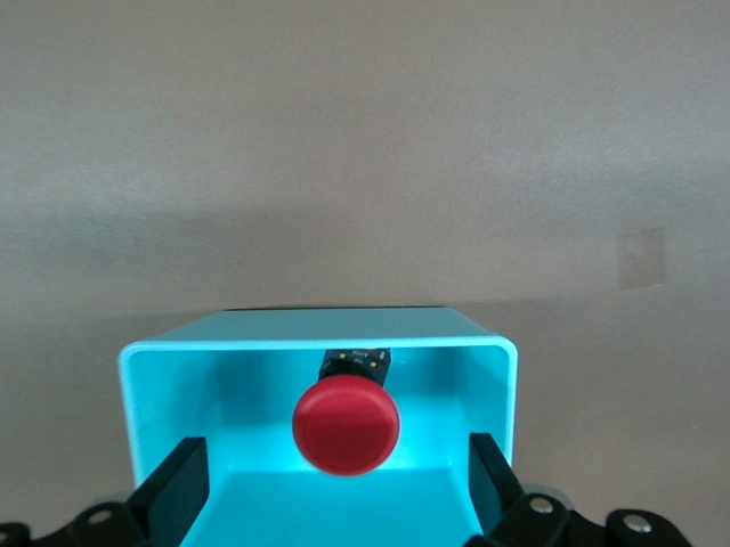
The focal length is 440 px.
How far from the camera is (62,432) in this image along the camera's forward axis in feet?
0.79

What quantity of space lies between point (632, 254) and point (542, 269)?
4.7 centimetres

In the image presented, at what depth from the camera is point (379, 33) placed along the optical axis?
0.20 m

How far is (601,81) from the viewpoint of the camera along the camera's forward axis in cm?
20.8

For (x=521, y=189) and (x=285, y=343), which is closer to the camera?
(x=285, y=343)

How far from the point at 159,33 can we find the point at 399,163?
0.415 feet

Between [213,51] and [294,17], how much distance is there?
0.04 metres

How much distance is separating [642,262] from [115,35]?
27.8cm

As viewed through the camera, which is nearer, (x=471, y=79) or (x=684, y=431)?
(x=471, y=79)

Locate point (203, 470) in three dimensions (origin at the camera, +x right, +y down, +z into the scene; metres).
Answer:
(-0.055, 0.064, 0.147)

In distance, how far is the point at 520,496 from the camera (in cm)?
11.3

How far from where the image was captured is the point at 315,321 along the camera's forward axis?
7.61 inches

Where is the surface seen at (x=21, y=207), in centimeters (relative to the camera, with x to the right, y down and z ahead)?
(-17.2, -3.5, 21.7)

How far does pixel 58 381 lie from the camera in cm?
23.4

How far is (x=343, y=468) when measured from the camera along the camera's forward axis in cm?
15.0

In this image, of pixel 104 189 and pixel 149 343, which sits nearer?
pixel 149 343

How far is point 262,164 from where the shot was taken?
0.701ft

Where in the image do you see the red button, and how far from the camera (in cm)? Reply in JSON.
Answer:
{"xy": [347, 426], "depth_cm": 14.7}
